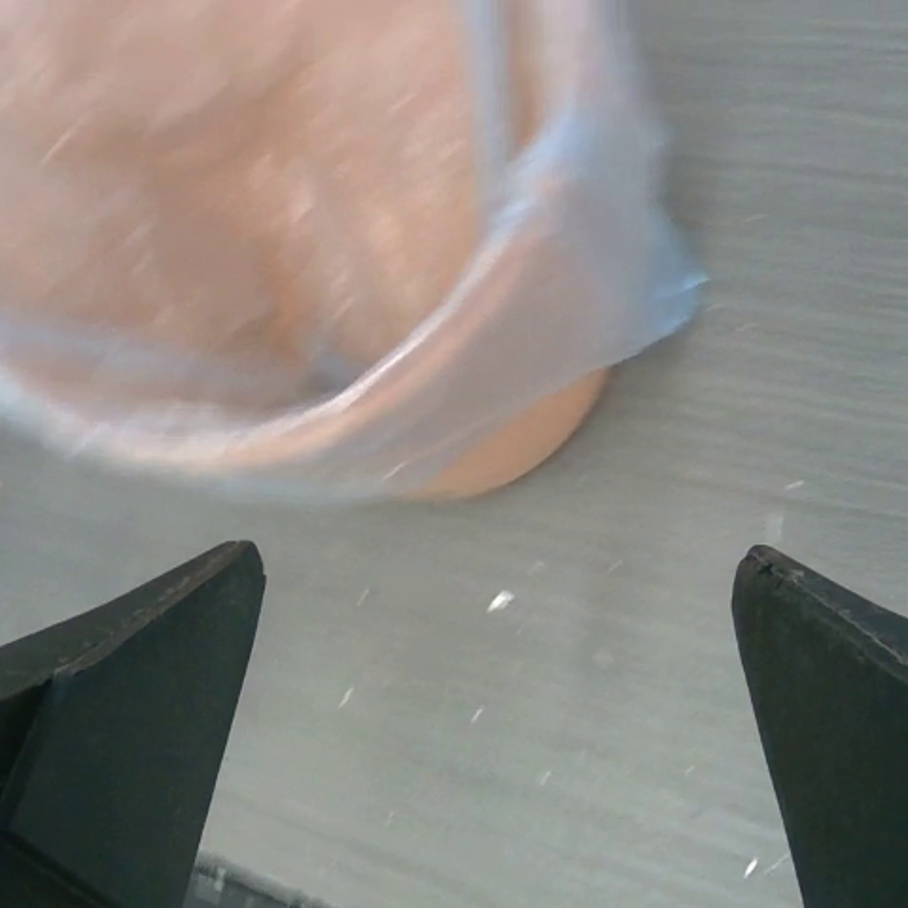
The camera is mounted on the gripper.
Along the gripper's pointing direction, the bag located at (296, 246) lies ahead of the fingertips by 30 centimetres.
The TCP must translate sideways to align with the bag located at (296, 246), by 11 centimetres left.
